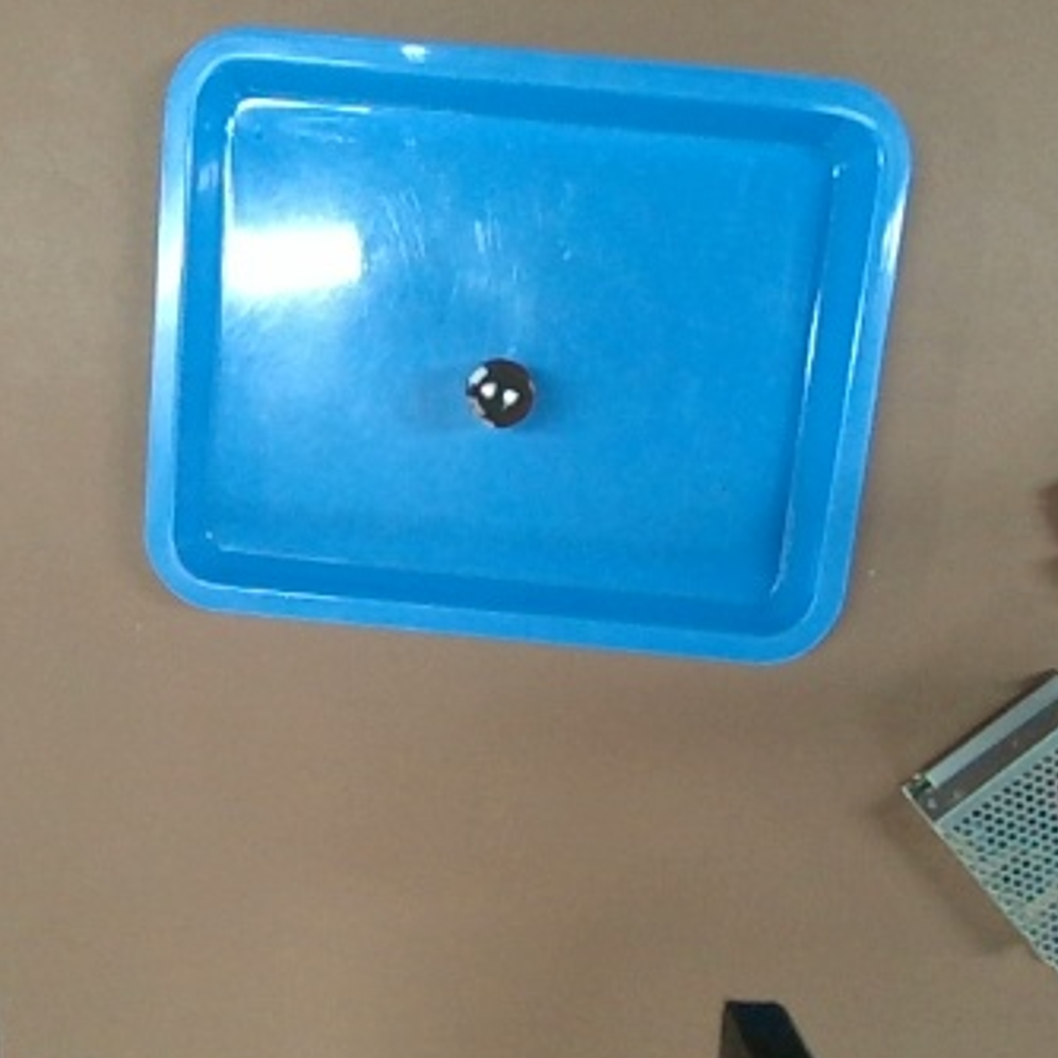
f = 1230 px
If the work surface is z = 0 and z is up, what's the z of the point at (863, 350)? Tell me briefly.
Its height is 2.8 centimetres.
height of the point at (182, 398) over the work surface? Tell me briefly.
Its height is 2.1 centimetres.
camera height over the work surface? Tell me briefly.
The camera is at 60.1 centimetres.
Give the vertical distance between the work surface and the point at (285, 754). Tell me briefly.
It's 0.0 centimetres up.
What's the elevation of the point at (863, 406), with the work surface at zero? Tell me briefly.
It's 2.9 centimetres up.
